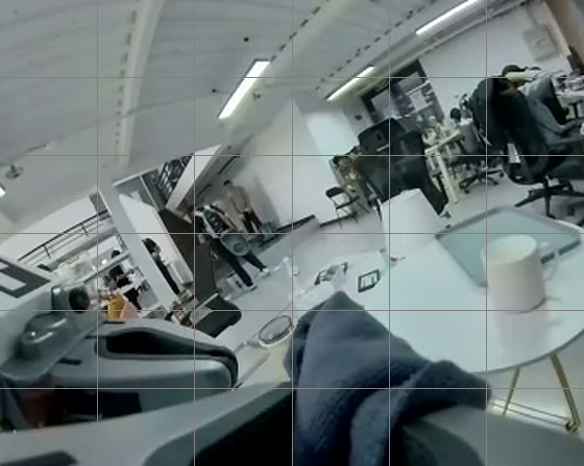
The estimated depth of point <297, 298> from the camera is 1.5 meters.
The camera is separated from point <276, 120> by 4.9 meters.
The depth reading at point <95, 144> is 2.9 meters.
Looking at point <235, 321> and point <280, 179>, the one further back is point <280, 179>.
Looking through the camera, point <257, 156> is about 5.3 meters away.
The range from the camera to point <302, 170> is 4.9 meters.
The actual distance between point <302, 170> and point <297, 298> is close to 3.8 meters.
